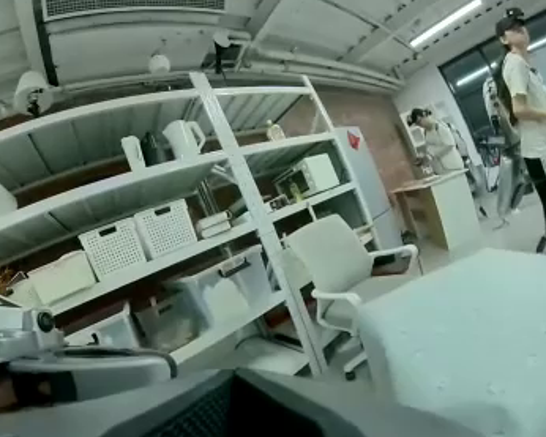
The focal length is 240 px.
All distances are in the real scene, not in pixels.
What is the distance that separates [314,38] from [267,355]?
3.479m

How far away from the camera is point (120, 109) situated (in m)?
1.067

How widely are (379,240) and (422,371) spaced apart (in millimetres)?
1664

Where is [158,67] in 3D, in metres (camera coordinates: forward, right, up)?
(1.235, -0.652, 0.942)

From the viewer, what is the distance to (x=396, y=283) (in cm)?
122.1

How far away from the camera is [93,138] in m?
1.144

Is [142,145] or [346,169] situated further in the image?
[346,169]

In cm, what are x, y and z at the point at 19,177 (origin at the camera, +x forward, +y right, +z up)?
(95.8, -149.0, 31.2)

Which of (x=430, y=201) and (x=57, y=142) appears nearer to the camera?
(x=57, y=142)

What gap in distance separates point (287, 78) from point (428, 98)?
3.010 meters

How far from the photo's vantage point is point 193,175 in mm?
1342

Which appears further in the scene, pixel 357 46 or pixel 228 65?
pixel 357 46

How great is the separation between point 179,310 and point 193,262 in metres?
0.469

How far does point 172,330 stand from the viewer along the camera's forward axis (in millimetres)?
940

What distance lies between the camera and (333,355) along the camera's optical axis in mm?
1419

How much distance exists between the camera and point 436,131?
258.2 cm

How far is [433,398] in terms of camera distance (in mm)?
268

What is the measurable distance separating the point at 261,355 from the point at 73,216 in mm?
1427

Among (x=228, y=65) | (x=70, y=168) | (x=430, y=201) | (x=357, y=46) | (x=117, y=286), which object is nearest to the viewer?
(x=117, y=286)

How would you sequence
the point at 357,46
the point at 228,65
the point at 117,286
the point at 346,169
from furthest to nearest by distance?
the point at 357,46 → the point at 228,65 → the point at 346,169 → the point at 117,286

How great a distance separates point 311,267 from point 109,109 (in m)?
1.313

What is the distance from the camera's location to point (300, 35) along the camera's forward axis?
8.438 feet

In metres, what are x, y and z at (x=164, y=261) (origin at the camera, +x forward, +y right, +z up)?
(0.966, -0.477, -0.183)
